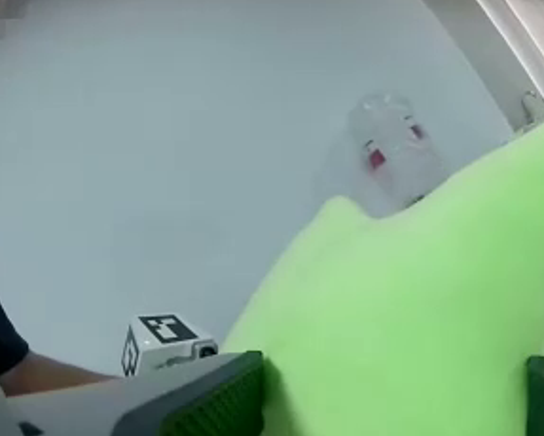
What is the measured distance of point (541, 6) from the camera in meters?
2.48

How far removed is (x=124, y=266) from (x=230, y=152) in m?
0.51

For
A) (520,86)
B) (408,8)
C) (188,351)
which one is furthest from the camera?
(520,86)

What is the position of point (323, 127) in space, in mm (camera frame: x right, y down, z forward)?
(195, -373, 1159)

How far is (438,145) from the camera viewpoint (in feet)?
4.07

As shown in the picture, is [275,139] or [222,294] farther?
[275,139]

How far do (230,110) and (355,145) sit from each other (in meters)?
0.52

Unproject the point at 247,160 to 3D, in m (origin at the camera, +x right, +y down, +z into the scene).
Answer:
(-0.093, -0.206, 1.075)

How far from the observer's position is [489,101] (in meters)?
1.43

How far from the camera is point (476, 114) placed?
4.466ft

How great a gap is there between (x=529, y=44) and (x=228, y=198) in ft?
12.02

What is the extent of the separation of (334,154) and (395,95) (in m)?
0.33

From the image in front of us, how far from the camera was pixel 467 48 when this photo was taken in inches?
69.02

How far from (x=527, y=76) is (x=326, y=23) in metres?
2.38

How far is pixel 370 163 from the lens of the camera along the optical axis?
1065 mm

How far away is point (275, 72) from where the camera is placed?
119.1cm

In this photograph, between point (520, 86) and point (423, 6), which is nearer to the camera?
point (423, 6)

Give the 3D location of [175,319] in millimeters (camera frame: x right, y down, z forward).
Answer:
(-120, 118, 353)

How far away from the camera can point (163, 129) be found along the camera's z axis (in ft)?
3.47

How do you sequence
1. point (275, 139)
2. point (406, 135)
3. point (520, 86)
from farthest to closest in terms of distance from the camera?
point (520, 86), point (275, 139), point (406, 135)

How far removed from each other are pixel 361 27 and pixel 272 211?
1156 mm

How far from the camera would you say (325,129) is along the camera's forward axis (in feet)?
3.79
